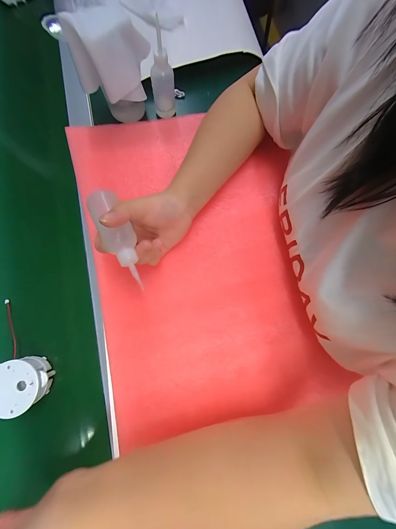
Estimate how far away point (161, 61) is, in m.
0.277
